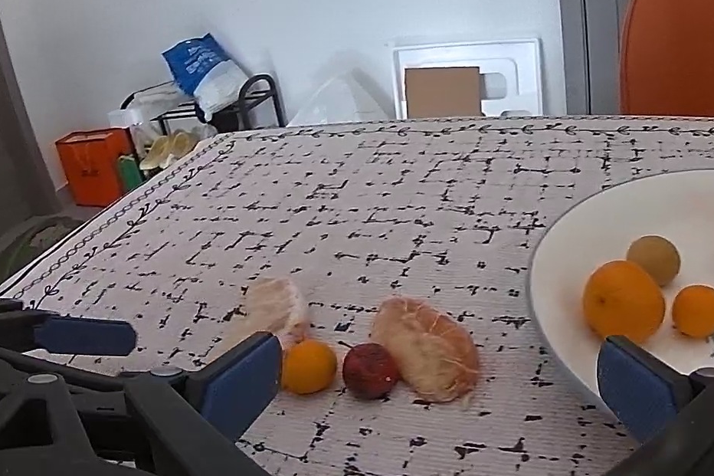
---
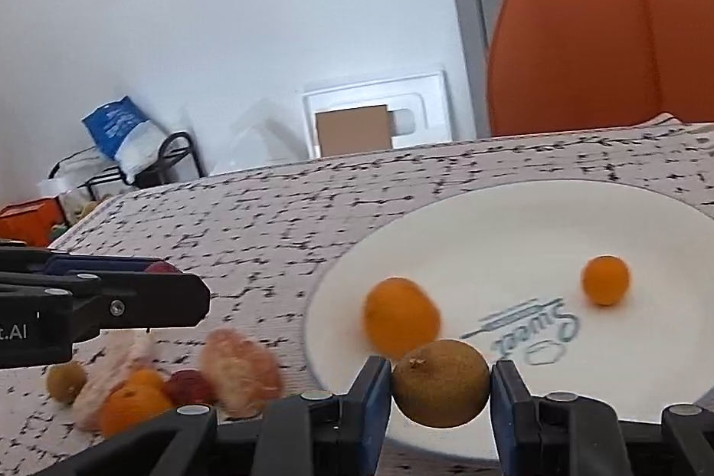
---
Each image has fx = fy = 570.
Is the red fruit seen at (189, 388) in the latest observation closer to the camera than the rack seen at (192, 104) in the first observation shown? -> yes
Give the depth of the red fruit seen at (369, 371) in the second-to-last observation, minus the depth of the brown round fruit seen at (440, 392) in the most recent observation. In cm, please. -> 11.6
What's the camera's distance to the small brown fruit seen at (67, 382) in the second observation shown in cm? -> 27.2
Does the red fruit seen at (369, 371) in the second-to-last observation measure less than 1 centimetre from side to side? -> no
